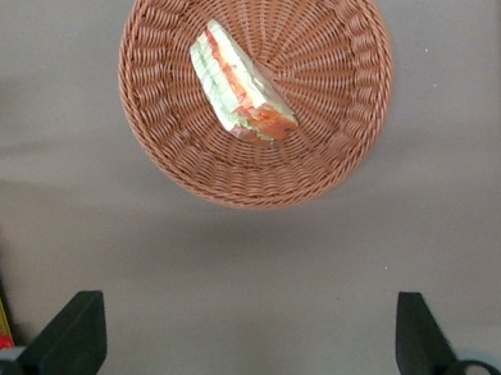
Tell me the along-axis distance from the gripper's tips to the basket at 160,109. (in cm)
Approximately 41.6cm.
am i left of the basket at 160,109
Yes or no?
No
